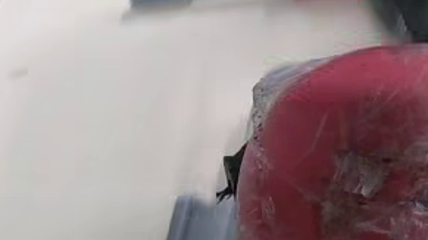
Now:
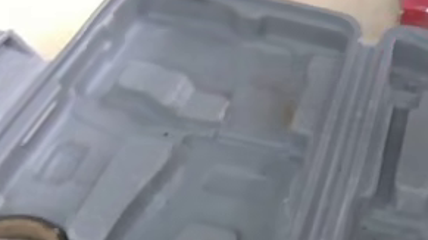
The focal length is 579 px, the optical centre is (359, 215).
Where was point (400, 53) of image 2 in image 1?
out of view
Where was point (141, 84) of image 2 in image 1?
hidden
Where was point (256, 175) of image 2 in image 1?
out of view
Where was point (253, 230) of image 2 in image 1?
out of view
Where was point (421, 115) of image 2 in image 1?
out of view
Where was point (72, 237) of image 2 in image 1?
out of view
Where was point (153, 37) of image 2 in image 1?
hidden
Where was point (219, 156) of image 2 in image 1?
out of view
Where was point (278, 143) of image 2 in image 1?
out of view
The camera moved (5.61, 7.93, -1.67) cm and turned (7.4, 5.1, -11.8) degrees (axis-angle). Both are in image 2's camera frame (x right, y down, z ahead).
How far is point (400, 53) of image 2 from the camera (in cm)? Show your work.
In image 1: out of view, so can't triangulate
Depth by eye ≈ 28.0 cm
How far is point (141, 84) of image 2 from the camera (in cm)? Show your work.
In image 1: hidden, so can't triangulate
Depth by eye ≈ 24.7 cm
